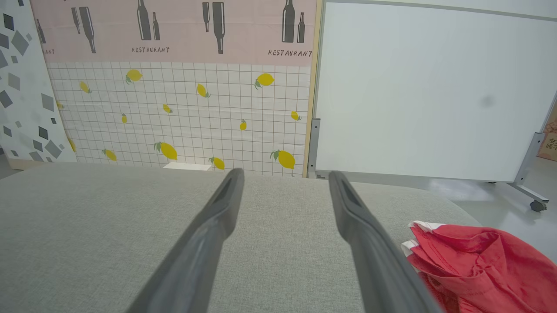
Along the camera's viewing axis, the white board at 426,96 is 969 mm out.
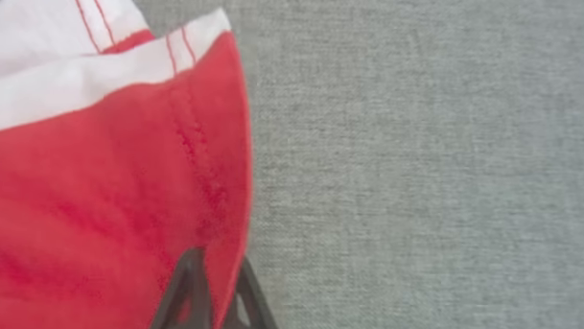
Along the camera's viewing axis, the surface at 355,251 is 139 mm out.
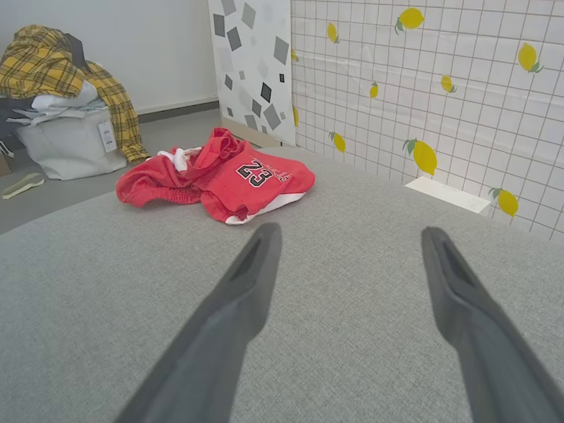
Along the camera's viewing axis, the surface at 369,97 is 1043 mm out.
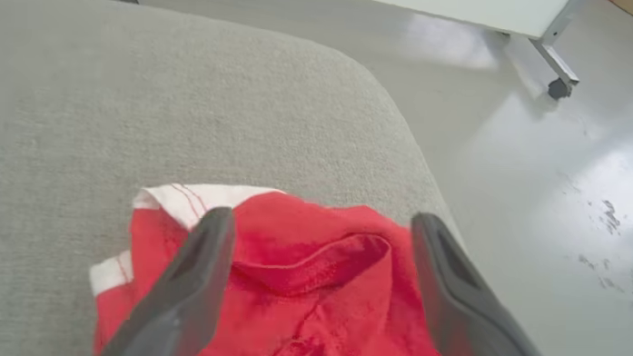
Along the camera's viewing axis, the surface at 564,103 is 1266 mm out.
